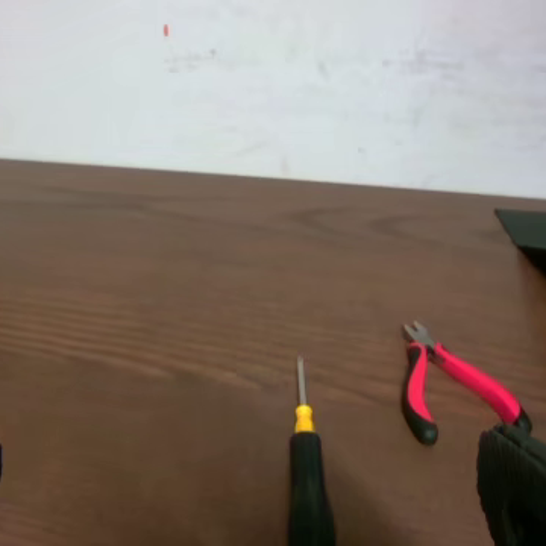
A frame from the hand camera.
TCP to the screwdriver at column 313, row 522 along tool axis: 92 mm.
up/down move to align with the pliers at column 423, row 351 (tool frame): Down 129 mm.
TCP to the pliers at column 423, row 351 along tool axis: 217 mm.
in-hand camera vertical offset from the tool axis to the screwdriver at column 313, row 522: Down 144 mm.
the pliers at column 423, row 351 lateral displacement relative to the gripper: Right 130 mm.
